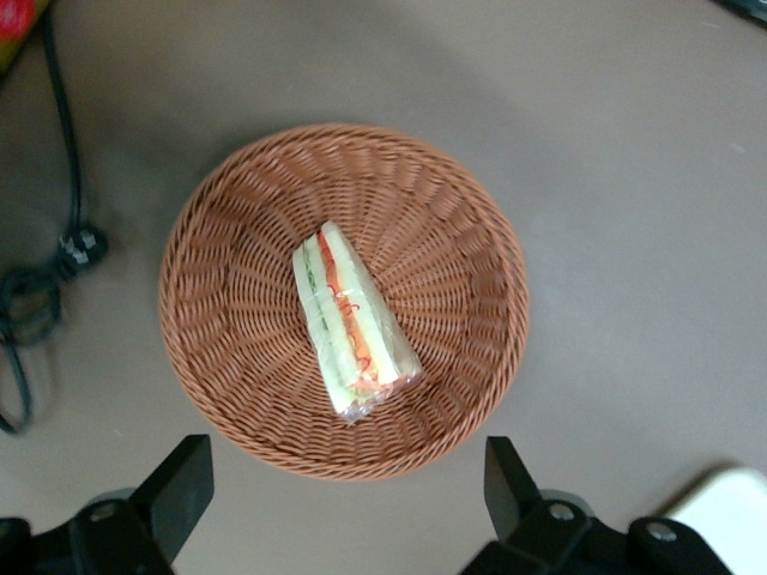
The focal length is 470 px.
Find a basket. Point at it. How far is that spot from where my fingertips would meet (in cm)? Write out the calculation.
Where the fingertips would meet: pixel (352, 442), depth: about 16.3 cm
Basket: pixel (435, 242), depth: about 39.9 cm
Ahead = object depth - fingertip depth = 39.9 - 16.3 = 23.6 cm
Right of the fingertips: about 5.4 cm
Down from the fingertips: about -9.6 cm
Distance = sqrt(ahead^2 + right^2 + down^2) = sqrt(23.6^2 + 5.4^2 + (-9.6)^2) = 26.0 cm
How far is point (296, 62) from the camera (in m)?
0.38
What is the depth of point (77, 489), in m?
0.47
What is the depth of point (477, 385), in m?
0.39
